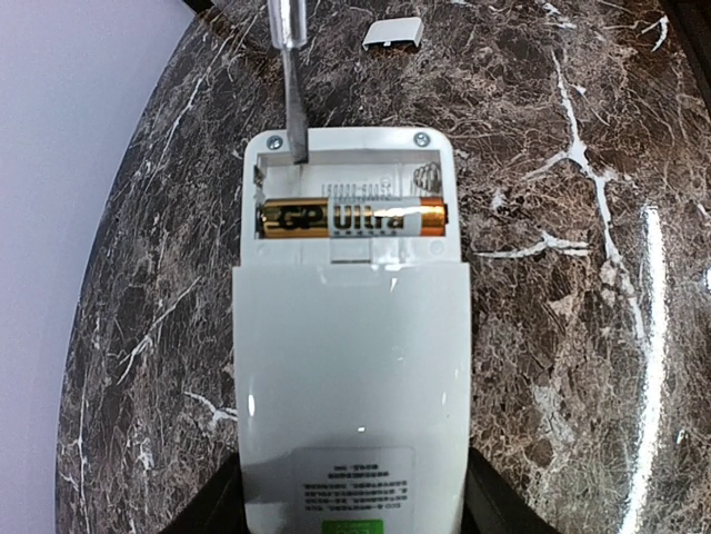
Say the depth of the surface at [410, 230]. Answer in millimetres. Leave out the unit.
87
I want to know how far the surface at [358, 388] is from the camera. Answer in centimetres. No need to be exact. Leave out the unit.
8
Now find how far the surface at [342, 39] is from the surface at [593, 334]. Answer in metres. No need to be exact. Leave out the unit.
0.36
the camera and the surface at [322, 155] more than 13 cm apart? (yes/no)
No.
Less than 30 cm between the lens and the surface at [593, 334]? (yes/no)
Yes.
